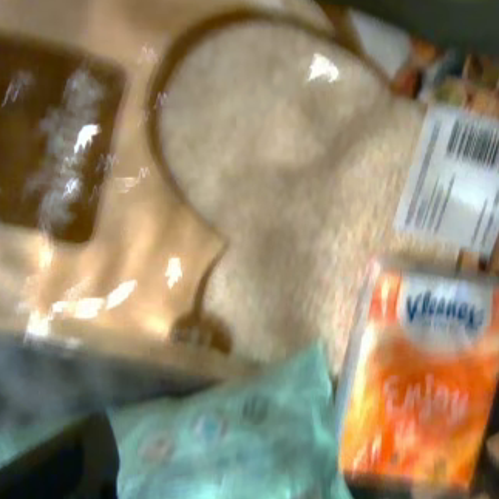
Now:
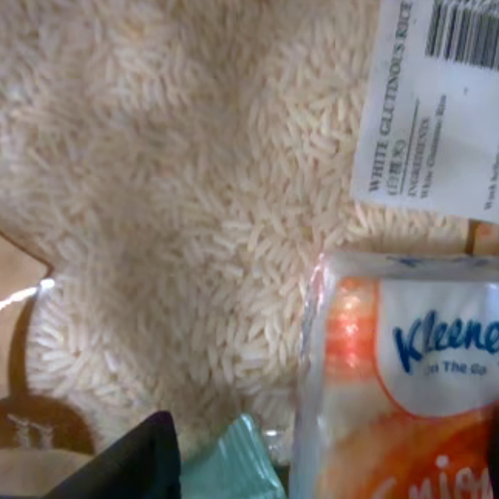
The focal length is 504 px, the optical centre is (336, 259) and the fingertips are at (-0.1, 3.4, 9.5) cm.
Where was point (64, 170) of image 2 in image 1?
[238, 193]
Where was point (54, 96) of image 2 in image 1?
[239, 152]
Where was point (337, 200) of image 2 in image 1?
[386, 227]
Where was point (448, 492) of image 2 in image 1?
[430, 394]
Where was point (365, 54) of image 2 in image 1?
[412, 148]
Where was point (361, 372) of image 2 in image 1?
[388, 317]
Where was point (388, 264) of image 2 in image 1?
[408, 264]
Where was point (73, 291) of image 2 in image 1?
[235, 258]
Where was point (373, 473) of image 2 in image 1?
[387, 371]
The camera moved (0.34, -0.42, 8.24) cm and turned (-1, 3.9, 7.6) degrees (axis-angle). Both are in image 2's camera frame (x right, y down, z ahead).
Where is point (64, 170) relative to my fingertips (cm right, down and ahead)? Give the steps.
Same point in image 1: (238, 193)
Lens distortion: small
With the camera's turn undone = (238, 193) rotated by (1, -3.9, -7.6) degrees = (193, 199)
Parallax in x = 193 - 64 = 129 px
Pixels from centre = 193 - 336 = -143 px
Depth = (focal length · move right - pixels from centre · move ahead) / parallax = (504 · 0.34 - (-143) · 8.24) / 129 = (171.36 - (-1178.32)) / 129 = 1349.68 / 129 = 10.5 cm
Right of the camera = (x - centre x) · depth / focal length = (64 - 336) · 10.5 / 504 = -5.7 cm
Down from the camera = (y - centre y) · depth / focal length = (170 - 259) · 10.5 / 504 = -1.9 cm
Offset = (right, down, depth) - fingertips = (-5.7, -1.9, 10.5) - (-0.1, 3.4, 9.5) = (-5.6, -5.3, 1.0) cm
Would the fingertips close on that exact spot? no
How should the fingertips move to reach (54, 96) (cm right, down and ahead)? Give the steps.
Same point in image 1: (239, 152)
Lens distortion: small
With the camera's turn undone = (239, 152) rotated by (1, -3.9, -7.6) degrees = (188, 157)
Parallax in x = 188 - 54 = 134 px
Pixels from centre = 188 - 336 = -148 px
Depth = (focal length · move right - pixels from centre · move ahead) / parallax = (504 · 0.34 - (-148) · 8.24) / 134 = (171.36 - (-1219.52)) / 134 = 1390.88 / 134 = 10.4 cm
Right of the camera = (x - centre x) · depth / focal length = (54 - 336) · 10.4 / 504 = -5.8 cm
Down from the camera = (y - centre y) · depth / focal length = (96 - 259) · 10.4 / 504 = -3.4 cm
Offset = (right, down, depth) - fingertips = (-5.8, -3.4, 10.4) - (-0.1, 3.4, 9.5) = (-5.7, -6.8, 0.9) cm
Would the fingertips close on that exact spot? no
